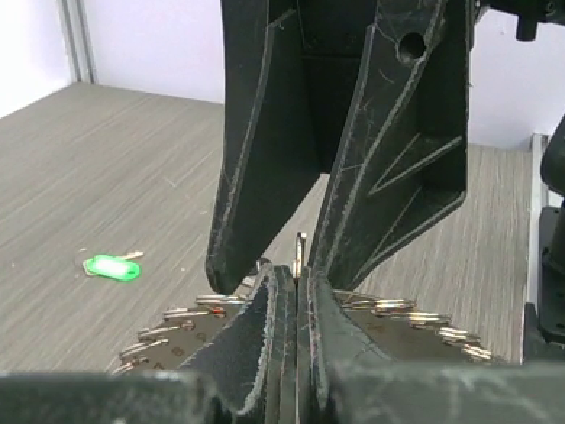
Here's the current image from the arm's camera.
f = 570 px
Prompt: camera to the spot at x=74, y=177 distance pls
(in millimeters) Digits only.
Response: 654

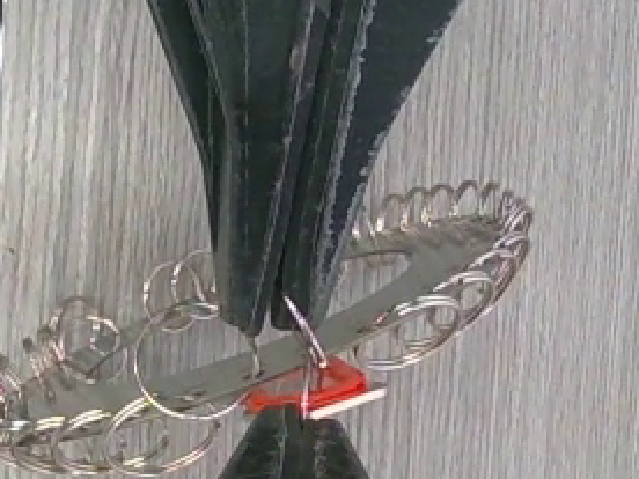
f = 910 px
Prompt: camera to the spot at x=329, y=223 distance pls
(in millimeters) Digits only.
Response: 139

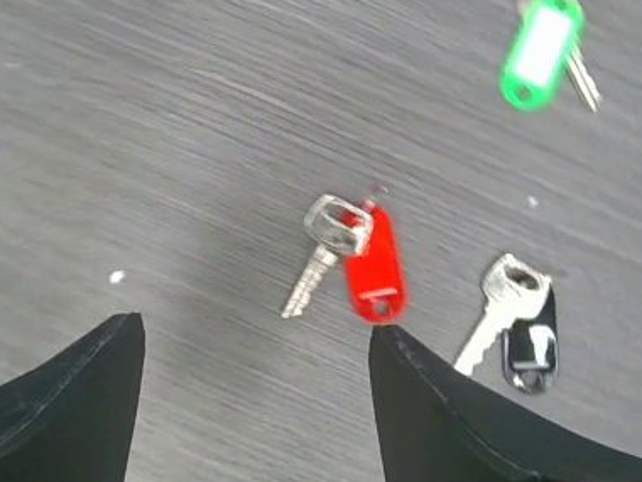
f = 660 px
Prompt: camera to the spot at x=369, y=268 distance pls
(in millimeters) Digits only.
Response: 268

